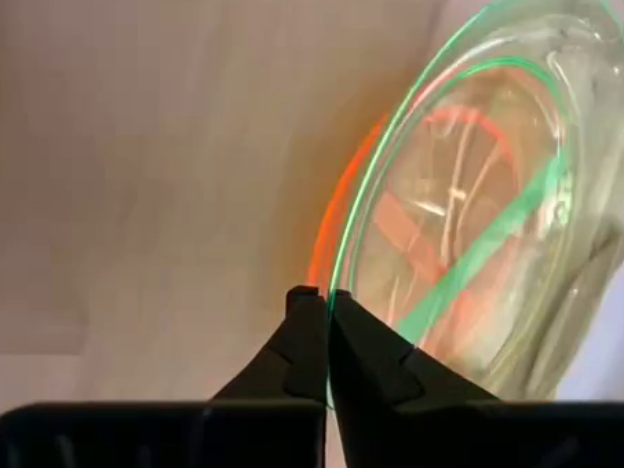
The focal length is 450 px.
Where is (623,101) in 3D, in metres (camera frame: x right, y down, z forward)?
(0.184, -0.079, 0.273)

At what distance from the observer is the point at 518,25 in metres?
0.195

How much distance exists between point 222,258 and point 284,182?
0.032 metres

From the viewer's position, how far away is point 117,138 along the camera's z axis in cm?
11.4

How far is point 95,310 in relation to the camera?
12.3 cm

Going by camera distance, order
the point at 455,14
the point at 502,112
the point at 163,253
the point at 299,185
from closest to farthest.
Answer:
the point at 163,253 < the point at 299,185 < the point at 455,14 < the point at 502,112

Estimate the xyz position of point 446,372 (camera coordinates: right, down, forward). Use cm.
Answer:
(2.0, 2.1, 6.8)

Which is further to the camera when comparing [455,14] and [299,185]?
[455,14]

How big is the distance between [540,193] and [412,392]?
0.686 feet

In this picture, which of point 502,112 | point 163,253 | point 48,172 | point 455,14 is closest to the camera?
point 48,172

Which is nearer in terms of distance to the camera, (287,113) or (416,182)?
(287,113)

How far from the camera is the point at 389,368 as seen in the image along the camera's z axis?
6.9 centimetres

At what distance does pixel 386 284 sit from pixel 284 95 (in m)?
0.085

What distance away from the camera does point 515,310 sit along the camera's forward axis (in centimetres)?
25.4

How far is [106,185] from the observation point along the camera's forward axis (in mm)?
116

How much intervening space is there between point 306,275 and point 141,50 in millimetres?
92

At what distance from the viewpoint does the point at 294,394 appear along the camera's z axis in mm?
60

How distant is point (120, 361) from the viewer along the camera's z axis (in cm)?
13.1

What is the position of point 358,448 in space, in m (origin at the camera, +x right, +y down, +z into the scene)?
(0.008, 0.038, 0.079)

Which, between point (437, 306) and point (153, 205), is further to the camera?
point (437, 306)

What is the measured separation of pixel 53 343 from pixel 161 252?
0.038m

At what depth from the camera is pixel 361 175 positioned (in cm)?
16.6

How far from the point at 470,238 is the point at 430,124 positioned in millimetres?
61
